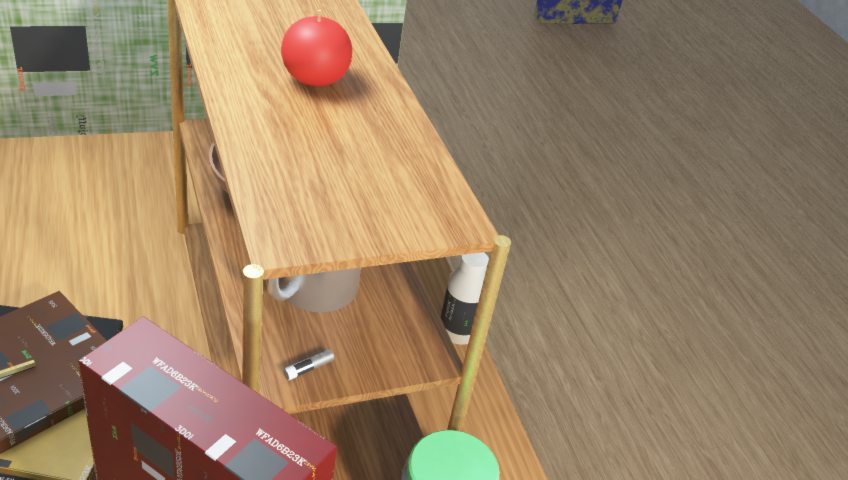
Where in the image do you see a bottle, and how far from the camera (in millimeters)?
(463, 296), 983 millimeters

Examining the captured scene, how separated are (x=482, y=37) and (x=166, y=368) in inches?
104.27

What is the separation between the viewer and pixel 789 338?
211.4 centimetres

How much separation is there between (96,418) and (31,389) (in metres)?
0.285

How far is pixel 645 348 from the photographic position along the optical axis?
2.021 meters

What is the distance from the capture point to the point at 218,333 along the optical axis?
0.979 meters

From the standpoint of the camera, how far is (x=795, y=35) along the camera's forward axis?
3.472 m

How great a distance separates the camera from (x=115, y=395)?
1.891 feet

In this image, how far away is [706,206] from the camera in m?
2.489

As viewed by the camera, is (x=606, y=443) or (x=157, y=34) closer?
(x=157, y=34)

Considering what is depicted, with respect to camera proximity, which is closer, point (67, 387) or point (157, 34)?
point (67, 387)

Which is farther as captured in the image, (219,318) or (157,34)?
(157,34)

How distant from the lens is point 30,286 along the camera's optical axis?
1.007 metres

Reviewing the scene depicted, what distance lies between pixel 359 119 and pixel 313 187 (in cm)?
11.0

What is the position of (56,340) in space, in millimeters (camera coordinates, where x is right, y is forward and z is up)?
(-370, 903, -101)

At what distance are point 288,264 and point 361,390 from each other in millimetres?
168

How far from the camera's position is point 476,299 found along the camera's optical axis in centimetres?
98.6

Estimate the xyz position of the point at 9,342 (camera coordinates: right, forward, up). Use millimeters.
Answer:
(-412, 893, -102)
